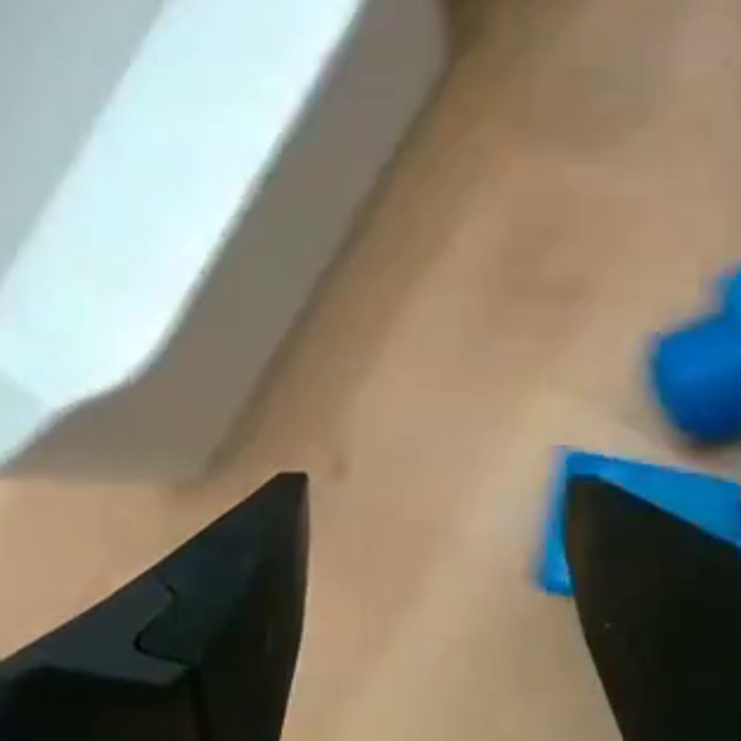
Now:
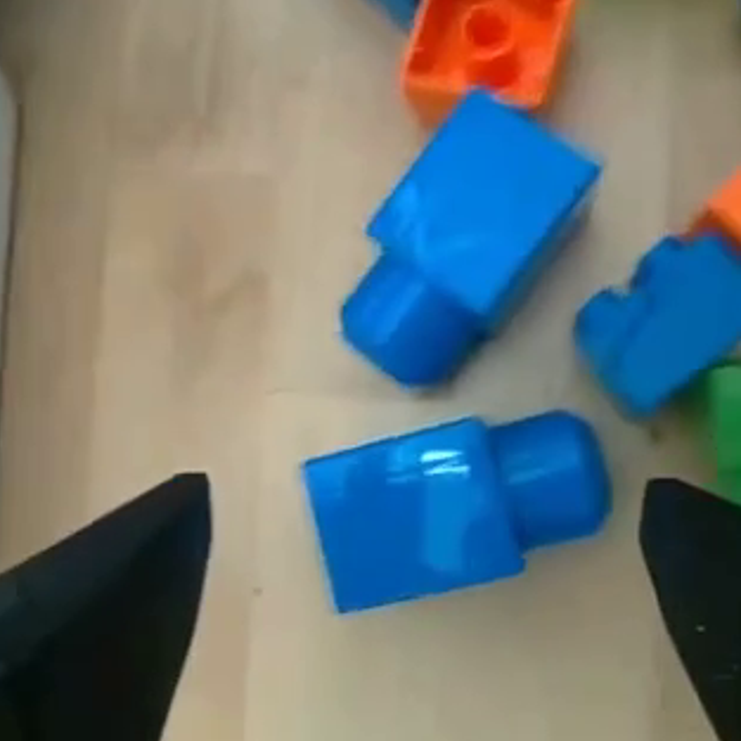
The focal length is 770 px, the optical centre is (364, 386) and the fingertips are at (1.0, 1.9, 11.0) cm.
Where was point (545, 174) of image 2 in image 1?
out of view
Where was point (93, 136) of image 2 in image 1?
[500, 111]
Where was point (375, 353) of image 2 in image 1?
[668, 389]
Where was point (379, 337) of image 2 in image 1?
[682, 377]
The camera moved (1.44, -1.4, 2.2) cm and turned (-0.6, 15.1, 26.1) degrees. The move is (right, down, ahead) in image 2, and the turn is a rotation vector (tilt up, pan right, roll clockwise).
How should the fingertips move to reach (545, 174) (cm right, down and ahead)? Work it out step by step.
Match in image 1: out of view, so can't triangulate
Depth: about 15.1 cm
Right of the camera = (x - centre x) * depth / focal length = (545 - 364) * 15.1 / 770 = 3.5 cm
Down from the camera = (y - centre y) * depth / focal length = (174 - 386) * 15.1 / 770 = -4.2 cm
Offset = (right, down, depth) - fingertips = (3.5, -4.2, 15.1) - (1.0, 1.9, 11.0) = (2.5, -6.1, 4.1) cm
Between the fingers? no
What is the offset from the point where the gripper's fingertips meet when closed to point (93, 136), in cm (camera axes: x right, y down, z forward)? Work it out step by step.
Match in image 1: (500, 111)
Lens distortion: small
Without the rotation = (500, 111) rotated by (0.6, -15.1, -26.1) degrees = (164, 113)
Disparity in x = 164 - 93 = 71 px
Pixels from centre = 164 - 364 = -200 px
Depth = (focal length * move right - pixels from centre * move ahead) / disparity = (770 * 1.44 - (-200) * 2.2) / 71 = (1108.8 - (-440)) / 71 = 1548.8 / 71 = 21.8 cm
Right of the camera = (x - centre x) * depth / focal length = (93 - 364) * 21.8 / 770 = -7.7 cm
Down from the camera = (y - centre y) * depth / focal length = (136 - 386) * 21.8 / 770 = -7.1 cm
Offset = (right, down, depth) - fingertips = (-7.7, -7.1, 21.8) - (1.0, 1.9, 11.0) = (-8.7, -9.0, 10.8) cm
Between the fingers? no
